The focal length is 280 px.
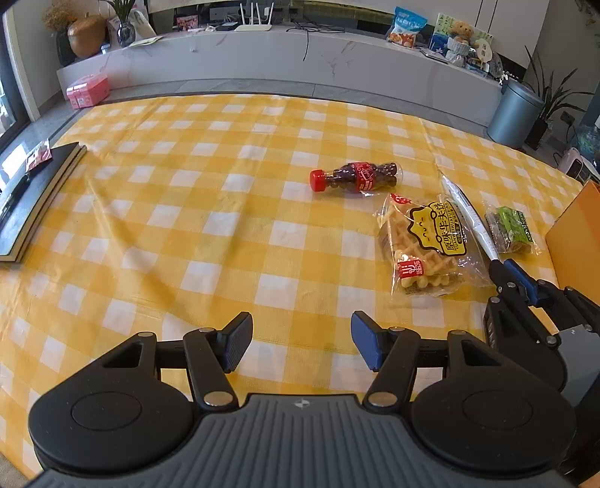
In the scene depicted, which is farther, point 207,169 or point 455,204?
point 207,169

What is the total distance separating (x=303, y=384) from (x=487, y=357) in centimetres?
13.5

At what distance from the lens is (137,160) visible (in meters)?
0.30

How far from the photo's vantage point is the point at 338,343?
0.644 feet

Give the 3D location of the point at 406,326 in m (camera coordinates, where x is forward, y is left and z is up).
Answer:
(0.207, -0.080, -0.061)

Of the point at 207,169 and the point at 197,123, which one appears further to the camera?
the point at 197,123

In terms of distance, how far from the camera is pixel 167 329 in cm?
19.0

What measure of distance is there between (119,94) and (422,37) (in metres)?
1.94

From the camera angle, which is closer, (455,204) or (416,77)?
(455,204)

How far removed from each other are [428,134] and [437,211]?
22.2 centimetres

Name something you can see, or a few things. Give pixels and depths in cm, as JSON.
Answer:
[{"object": "yellow checked tablecloth", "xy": [180, 195], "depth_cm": 26.8}, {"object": "small cola-shaped bottle", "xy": [356, 176], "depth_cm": 26.8}]

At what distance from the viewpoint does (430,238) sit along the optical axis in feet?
0.73

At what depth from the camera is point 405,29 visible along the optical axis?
1.16 meters

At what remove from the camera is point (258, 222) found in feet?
0.84

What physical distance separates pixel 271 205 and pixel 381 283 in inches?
4.95

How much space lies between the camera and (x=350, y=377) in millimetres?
182

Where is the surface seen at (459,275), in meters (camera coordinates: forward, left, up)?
(0.233, -0.144, -0.025)

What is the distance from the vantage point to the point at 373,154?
1.088 feet
